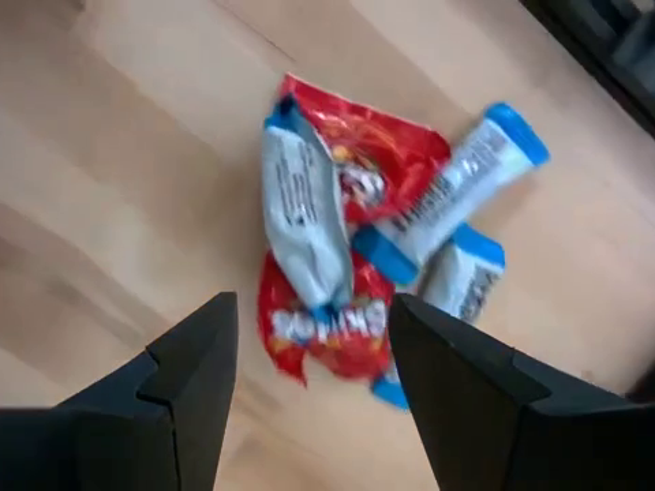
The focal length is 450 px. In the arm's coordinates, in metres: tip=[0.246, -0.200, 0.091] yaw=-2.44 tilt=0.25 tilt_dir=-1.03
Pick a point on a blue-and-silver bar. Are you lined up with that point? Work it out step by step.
Blue-and-silver bar: pixel (304, 206)
Where the gripper would land: (303, 269)
Offset right in the image: about 0.001 m
Offset up in the image: about 0.026 m
Image right, in the arm's axes = (cos(yaw), sin(yaw)) = (cos(-2.44), sin(-2.44)) = (-0.764, -0.645)
Image up, in the arm's axes = (-sin(yaw), cos(yaw)) = (0.645, -0.764)
Move = offset right * image right + offset up * image up = 0.001 * (-0.764, -0.645) + 0.026 * (0.645, -0.764) = (0.016, -0.021) m
New position = tip + move = (0.246, -0.200) + (0.016, -0.021) = (0.262, -0.221) m
Distance to move = sqrt(0.016^2 + (-0.021)^2) = 0.026 m
Lined up (within 0.02 m)? 0.026 >= 0.02, so no
